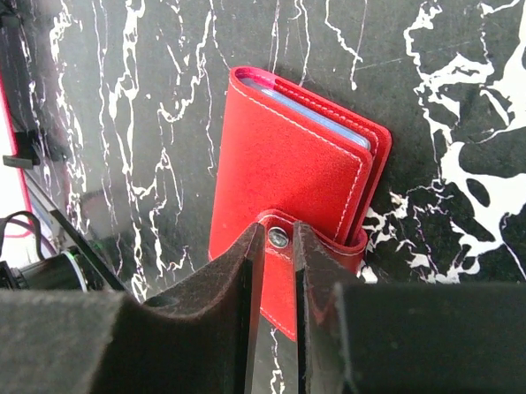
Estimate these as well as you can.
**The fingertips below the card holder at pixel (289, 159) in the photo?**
yes

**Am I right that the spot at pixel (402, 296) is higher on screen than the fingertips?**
no

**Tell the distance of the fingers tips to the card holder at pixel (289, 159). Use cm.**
2.9

